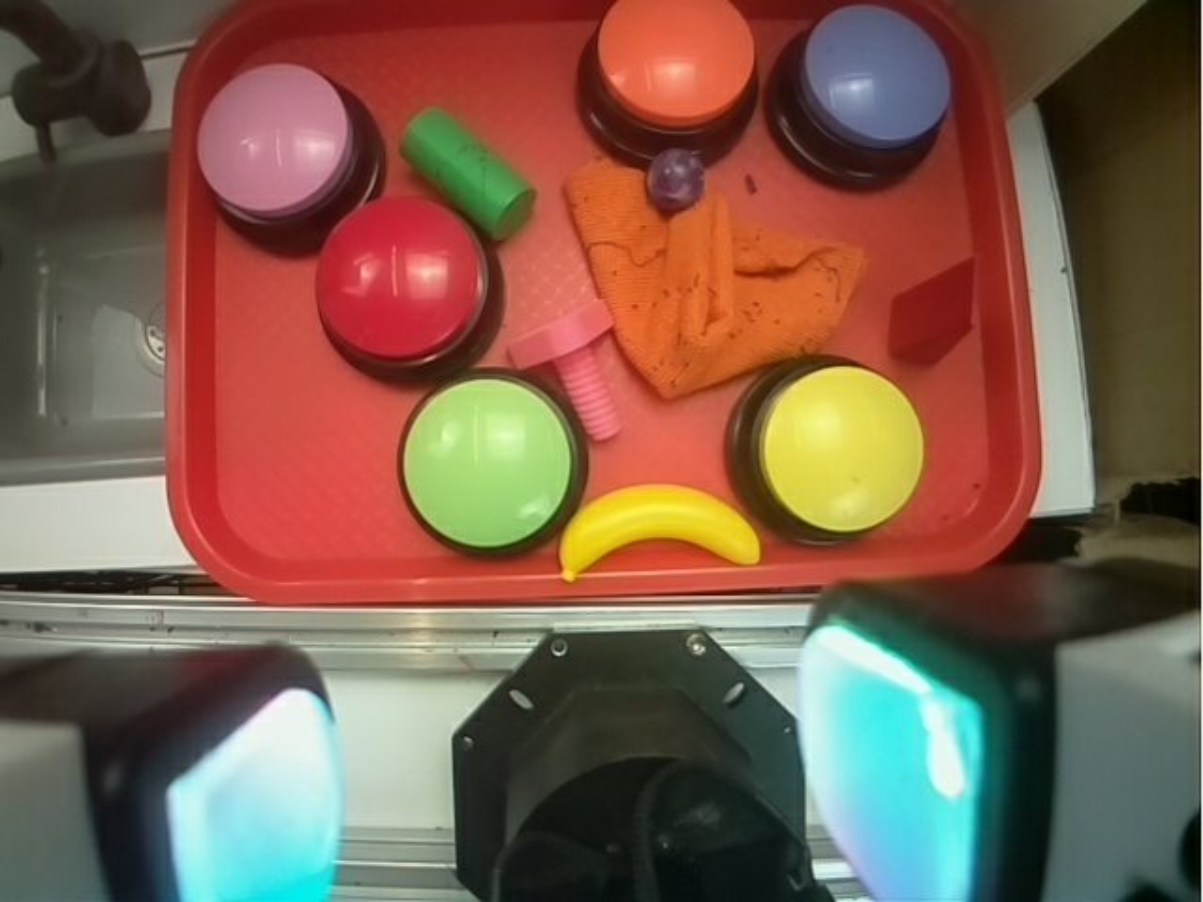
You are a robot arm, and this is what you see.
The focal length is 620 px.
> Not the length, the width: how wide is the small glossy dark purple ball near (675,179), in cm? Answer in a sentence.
The real-world width of the small glossy dark purple ball near (675,179) is close to 2.5 cm.
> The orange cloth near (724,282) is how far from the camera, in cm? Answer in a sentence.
From where the picture was taken, the orange cloth near (724,282) is about 25.6 cm away.
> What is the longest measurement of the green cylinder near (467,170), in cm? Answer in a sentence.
The actual length of the green cylinder near (467,170) is close to 6.7 cm.
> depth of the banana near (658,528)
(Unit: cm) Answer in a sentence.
The camera sees the banana near (658,528) at a depth of 27.3 cm.
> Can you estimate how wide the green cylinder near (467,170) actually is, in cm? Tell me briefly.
For the green cylinder near (467,170), the width is 2.8 cm.
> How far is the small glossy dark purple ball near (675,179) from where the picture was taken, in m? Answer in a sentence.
From the viewpoint of this photo, the small glossy dark purple ball near (675,179) is 0.268 m away.
